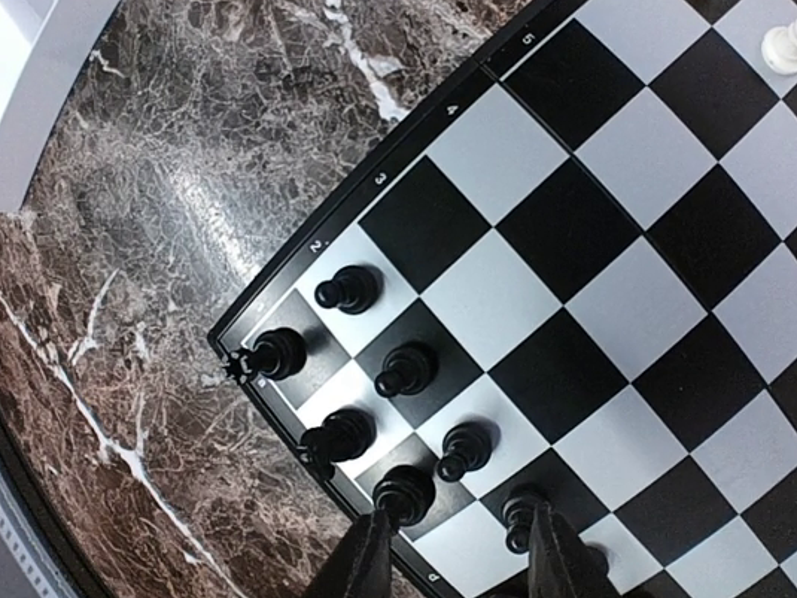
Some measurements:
breadth of the light square near (490,299): 31 mm
camera depth of the board near (656,275): 143 mm
the black pawn near (467,443) distance from lens: 150 mm
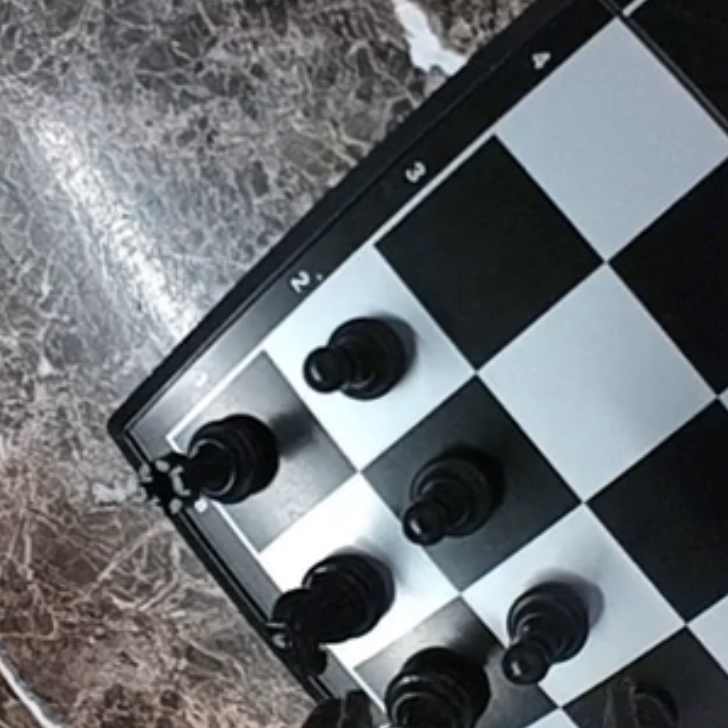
breadth of the black pawn near (364,359): 14 mm
camera depth of the black pawn near (364,359): 152 mm
